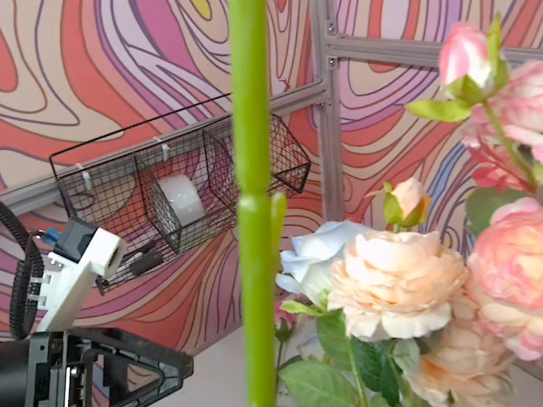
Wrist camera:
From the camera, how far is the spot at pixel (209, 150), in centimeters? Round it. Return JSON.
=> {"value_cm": 77}
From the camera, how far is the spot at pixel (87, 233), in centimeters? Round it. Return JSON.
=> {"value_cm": 35}
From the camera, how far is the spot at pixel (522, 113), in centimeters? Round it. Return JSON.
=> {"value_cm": 20}
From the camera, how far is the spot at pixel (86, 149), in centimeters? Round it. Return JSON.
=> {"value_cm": 65}
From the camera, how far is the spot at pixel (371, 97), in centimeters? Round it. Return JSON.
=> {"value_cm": 84}
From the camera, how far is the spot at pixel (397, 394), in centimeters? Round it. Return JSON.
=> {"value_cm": 27}
